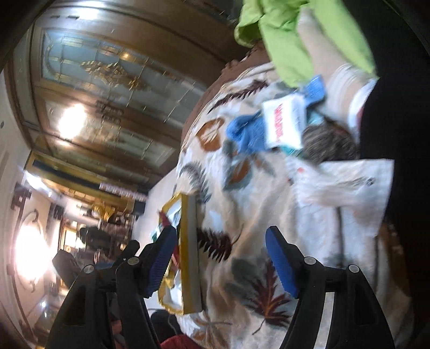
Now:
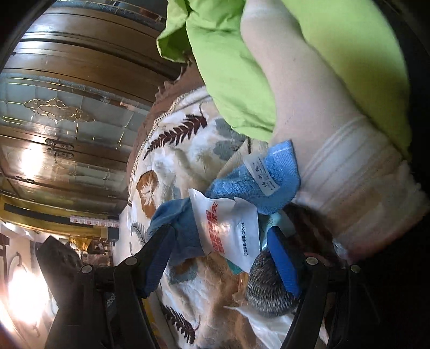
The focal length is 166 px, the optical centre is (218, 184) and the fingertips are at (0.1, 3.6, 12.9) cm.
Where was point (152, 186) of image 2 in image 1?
[218, 124]
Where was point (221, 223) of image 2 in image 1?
[284, 112]
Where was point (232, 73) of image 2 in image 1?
[290, 53]
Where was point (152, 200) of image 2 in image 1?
[217, 134]
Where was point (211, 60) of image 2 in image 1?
[277, 45]
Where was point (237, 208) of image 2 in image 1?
[295, 100]
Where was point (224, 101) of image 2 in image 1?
[284, 68]
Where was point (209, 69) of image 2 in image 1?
[276, 50]
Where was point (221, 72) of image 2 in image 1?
[284, 52]
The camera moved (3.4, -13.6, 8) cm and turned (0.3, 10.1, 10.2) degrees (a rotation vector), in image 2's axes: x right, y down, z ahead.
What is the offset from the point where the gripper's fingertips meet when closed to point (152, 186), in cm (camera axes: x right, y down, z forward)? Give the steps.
Match in image 1: (218, 124)
Lens distortion: small
Without the rotation = (218, 124) rotated by (-0.3, -10.1, -10.2) degrees = (178, 127)
Parallax in y = 127 - 186 = -59 px
Pixels from centre = 127 - 184 = -57 px
Depth = (focal length × move down - pixels from centre × move ahead) / parallax = (166 × (-13.6) - (-57) × 8) / (-59) = (-2257.6 - (-456)) / (-59) = -1801.6 / (-59) = 30.5 cm
Right of the camera ≈ -13.0 cm
Down from the camera ≈ 0.5 cm
From the fingertips = (right, down, depth) - fingertips = (-13.0, 0.5, 30.5) - (0.1, 3.6, 12.9) = (-13.1, -3.1, 17.6) cm
Between the fingers? no
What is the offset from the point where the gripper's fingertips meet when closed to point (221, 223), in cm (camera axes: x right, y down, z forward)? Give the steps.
Match in image 1: (284, 112)
Lens distortion: too large to triangulate
Estimated depth ≈ 12.2 cm
Right of the camera = (x - centre x) × depth / focal length = (221 - 218) × 12.2 / 166 = 0.2 cm
Down from the camera = (y - centre y) × depth / focal length = (223 - 184) × 12.2 / 166 = 2.9 cm
From the fingertips = (right, down, depth) - fingertips = (0.2, 2.9, 12.2) - (0.1, 3.6, 12.9) = (0.1, -0.7, -0.7) cm
Between the fingers? yes
